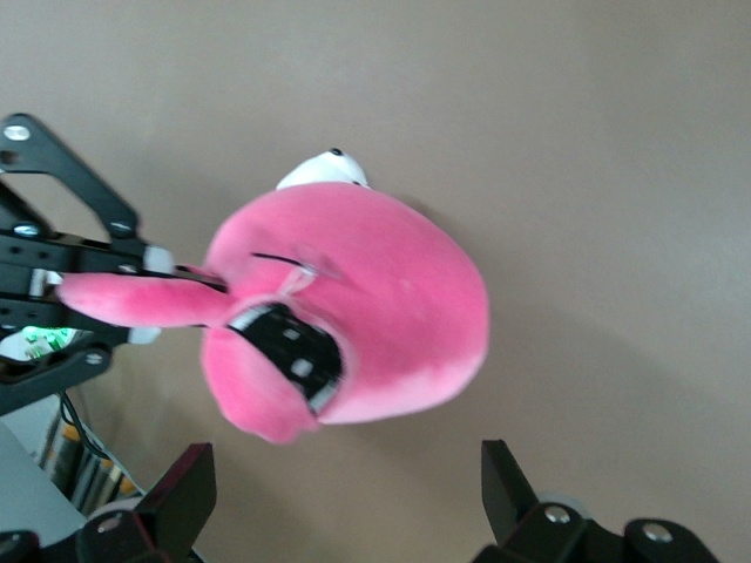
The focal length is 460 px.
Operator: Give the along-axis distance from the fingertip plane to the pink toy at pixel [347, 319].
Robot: 5.2 centimeters
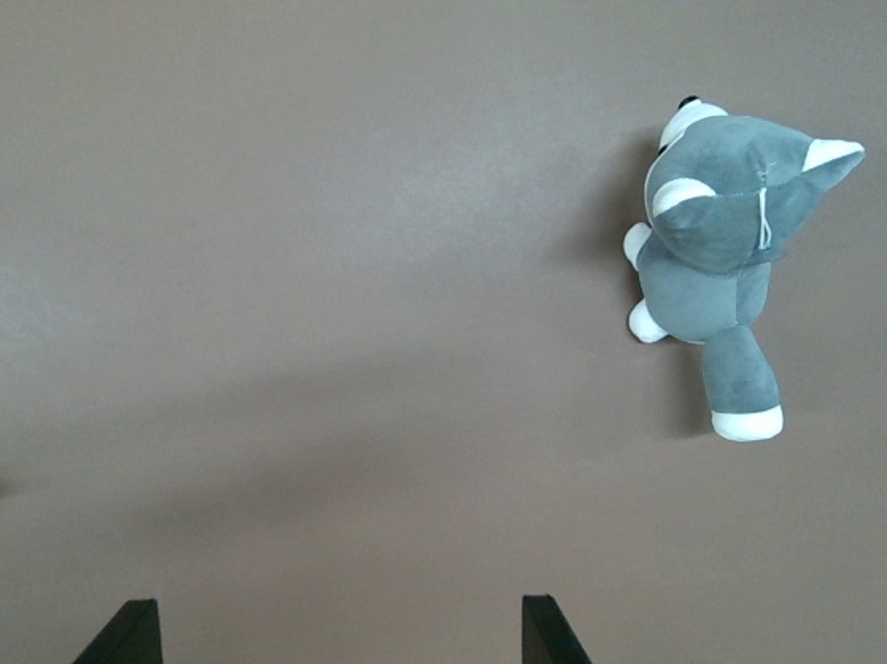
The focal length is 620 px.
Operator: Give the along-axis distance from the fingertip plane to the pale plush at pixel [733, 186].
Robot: 28.3 centimeters
